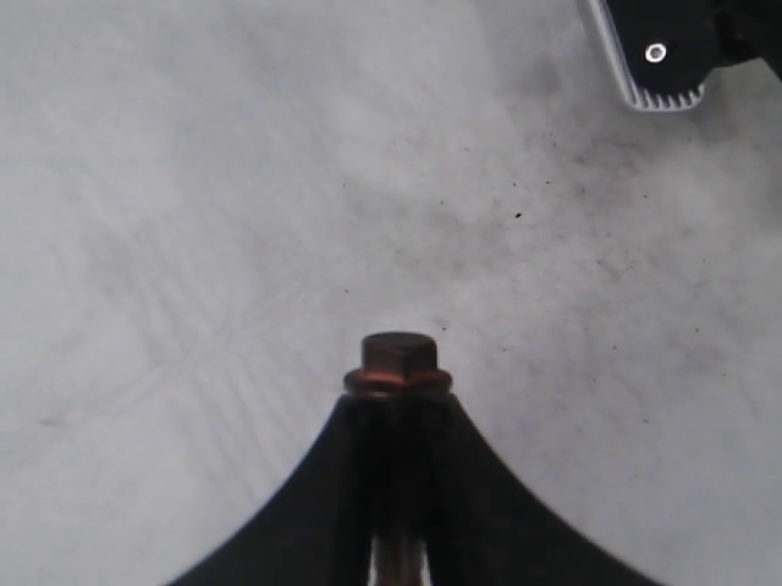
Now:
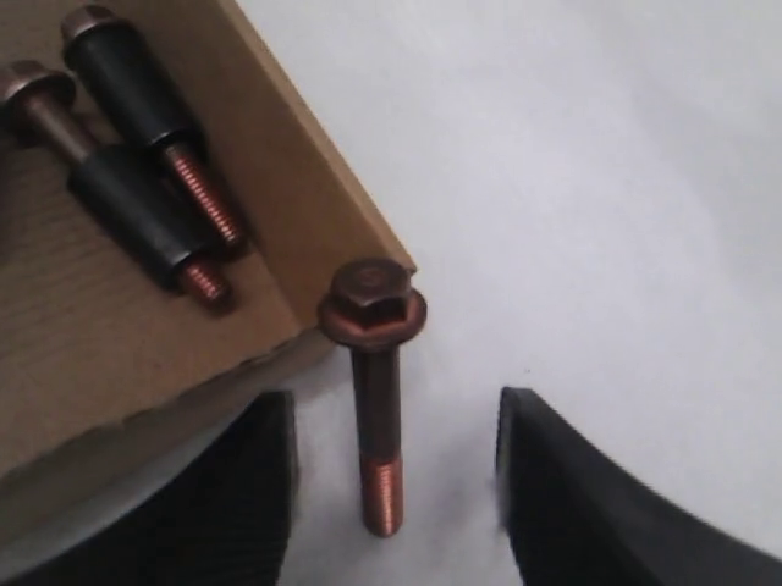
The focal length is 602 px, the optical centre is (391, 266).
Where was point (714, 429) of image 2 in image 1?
out of view
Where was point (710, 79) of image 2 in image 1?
out of view
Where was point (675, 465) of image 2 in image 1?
out of view
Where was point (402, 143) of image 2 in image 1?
out of view
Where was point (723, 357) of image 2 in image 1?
out of view
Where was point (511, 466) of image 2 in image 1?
on the gripper
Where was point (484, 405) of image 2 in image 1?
out of view
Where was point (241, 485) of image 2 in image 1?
on the gripper
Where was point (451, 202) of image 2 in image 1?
out of view
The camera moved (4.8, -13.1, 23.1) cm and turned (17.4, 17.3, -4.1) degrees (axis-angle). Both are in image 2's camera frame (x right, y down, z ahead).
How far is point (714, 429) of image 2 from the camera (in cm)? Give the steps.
Match in image 1: out of view, so can't triangulate
Depth by eye ≈ 21.1 cm
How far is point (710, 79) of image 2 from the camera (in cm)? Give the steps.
Match in image 1: out of view, so can't triangulate
Depth by eye ≈ 31.2 cm
